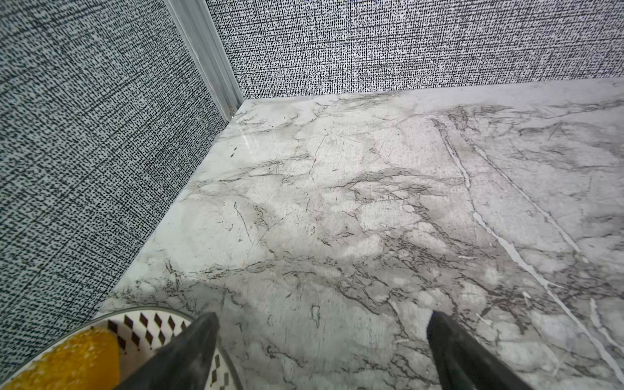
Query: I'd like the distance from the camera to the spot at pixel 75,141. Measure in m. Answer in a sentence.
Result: The depth of the spot at pixel 75,141 is 0.238m.
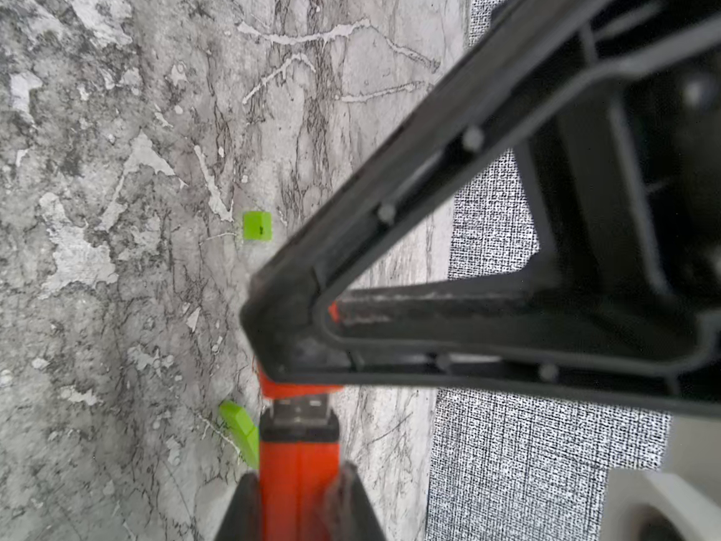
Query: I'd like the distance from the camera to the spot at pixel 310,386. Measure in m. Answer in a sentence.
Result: The depth of the spot at pixel 310,386 is 0.082m.
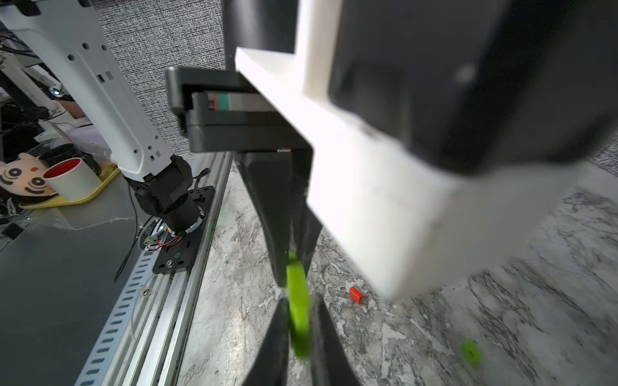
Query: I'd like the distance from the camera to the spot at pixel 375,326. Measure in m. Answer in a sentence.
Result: The depth of the spot at pixel 375,326 is 0.277m.
